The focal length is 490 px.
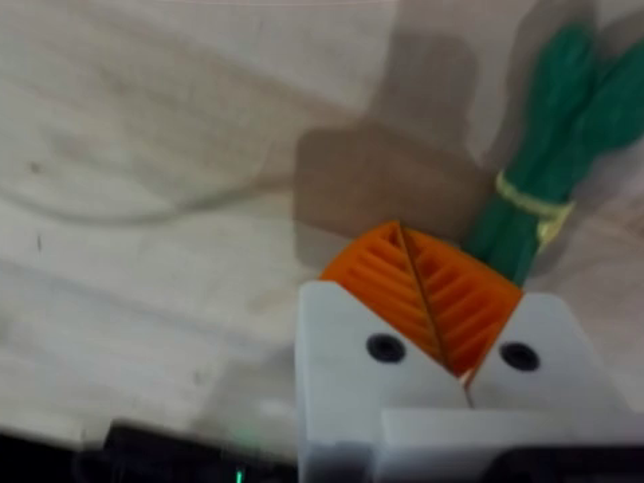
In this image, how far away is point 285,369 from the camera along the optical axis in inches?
9.90

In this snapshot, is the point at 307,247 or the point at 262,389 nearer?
the point at 307,247

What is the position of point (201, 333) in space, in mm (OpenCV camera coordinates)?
(-59, 45, 235)

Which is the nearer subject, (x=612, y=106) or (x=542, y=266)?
(x=612, y=106)

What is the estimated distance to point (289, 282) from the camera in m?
0.211

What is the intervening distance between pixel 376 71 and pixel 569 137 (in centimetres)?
5.8

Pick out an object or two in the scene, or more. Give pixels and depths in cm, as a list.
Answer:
- vegetable (570, 134): 14.4 cm

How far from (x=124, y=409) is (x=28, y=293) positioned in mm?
103

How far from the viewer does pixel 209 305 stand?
222 millimetres

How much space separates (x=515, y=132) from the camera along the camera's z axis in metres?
0.164

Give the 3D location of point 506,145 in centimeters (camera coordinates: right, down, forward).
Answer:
(6.0, -3.1, 16.7)

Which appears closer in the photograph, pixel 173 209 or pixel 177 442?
pixel 173 209

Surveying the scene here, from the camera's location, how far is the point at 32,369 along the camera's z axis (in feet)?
0.861

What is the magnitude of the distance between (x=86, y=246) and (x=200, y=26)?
0.354 feet

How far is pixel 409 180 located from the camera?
0.176m

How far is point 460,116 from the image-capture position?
0.160 metres

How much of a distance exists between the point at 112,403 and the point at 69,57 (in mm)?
210

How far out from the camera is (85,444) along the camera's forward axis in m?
0.315
